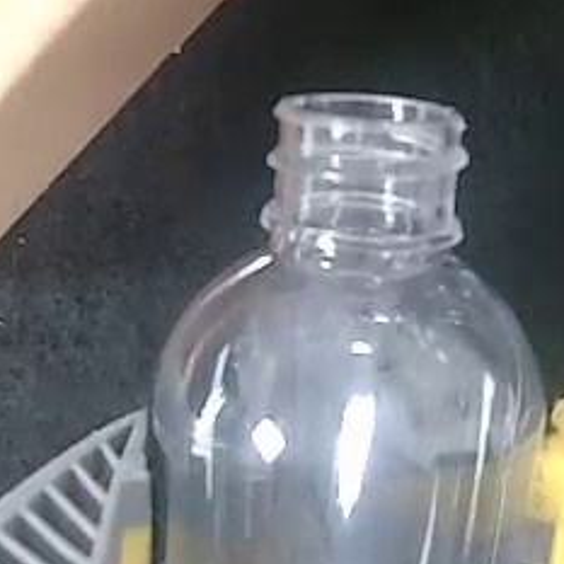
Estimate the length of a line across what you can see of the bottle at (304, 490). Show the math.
Physical size ~ 4.0 cm
Endpoints: (159, 488), (527, 495)
Size in pixels = sqrt((527 - 159)**2 + (495 - 488)**2) = 368 px
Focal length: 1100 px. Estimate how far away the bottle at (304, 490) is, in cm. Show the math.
Distance from the camera = focal length * physical size / size in pixels = 1100 * 4.0 / 368 = 12.0 cm
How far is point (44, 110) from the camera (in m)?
0.14
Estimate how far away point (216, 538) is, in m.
0.12
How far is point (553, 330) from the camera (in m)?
0.17
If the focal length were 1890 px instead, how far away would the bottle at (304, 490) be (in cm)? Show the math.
Distance from the camera = focal length * physical size / size in pixels = 1890 * 4.0 / 368 = 20.5 cm
